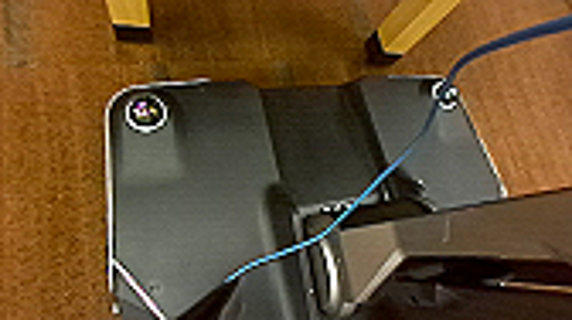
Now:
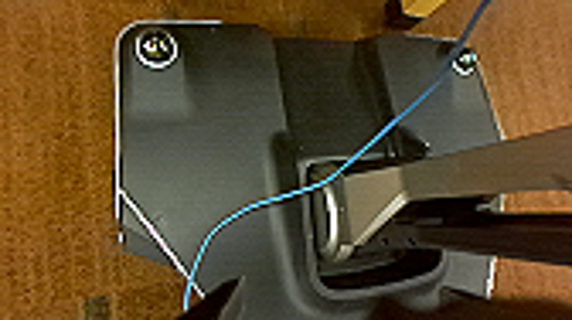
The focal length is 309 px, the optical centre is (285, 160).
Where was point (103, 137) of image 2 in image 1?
[97, 196]
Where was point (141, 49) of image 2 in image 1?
[131, 114]
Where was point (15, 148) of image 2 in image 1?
[8, 215]
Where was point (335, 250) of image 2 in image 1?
[338, 307]
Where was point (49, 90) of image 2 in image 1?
[42, 154]
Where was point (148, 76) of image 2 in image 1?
[138, 140]
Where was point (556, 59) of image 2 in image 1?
[535, 79]
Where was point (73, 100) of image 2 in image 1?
[66, 162]
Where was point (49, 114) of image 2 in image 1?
[42, 177]
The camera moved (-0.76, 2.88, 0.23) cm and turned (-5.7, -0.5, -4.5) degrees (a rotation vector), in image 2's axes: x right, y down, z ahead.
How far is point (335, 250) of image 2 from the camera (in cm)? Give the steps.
Same point in image 1: (338, 307)
Lens distortion: small
Without the rotation = (338, 307) rotated by (5.7, 0.5, 4.5) degrees = (328, 275)
Shift in y = 275 - 250 = 25 px
Pixels from centre = 275 - 160 = 115 px
Depth = (focal length * move down - pixels from centre * move ahead) / shift = (309 * 2.88 - 115 * 0.23) / 25 = (889.92 - 26.45) / 25 = 863.47 / 25 = 34.5 cm
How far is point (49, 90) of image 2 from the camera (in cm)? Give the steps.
Same point in image 1: (42, 154)
Lens distortion: small
Without the rotation = (42, 154) rotated by (5.7, 0.5, 4.5) degrees = (46, 104)
Shift in y = 104 - 90 = 14 px
Pixels from centre = 104 - 160 = -56 px
Depth = (focal length * move down - pixels from centre * move ahead) / shift = (309 * 2.88 - (-56) * 0.23) / 14 = (889.92 - (-12.88)) / 14 = 902.8 / 14 = 64.5 cm
